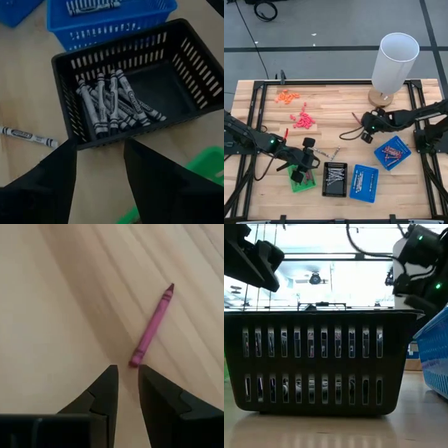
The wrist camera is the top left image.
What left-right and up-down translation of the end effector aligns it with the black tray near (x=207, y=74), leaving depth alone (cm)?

11.4 centimeters to the right and 2.4 centimeters up, then it's aligned.

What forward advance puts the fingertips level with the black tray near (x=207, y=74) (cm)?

Around 10.8 centimeters forward.

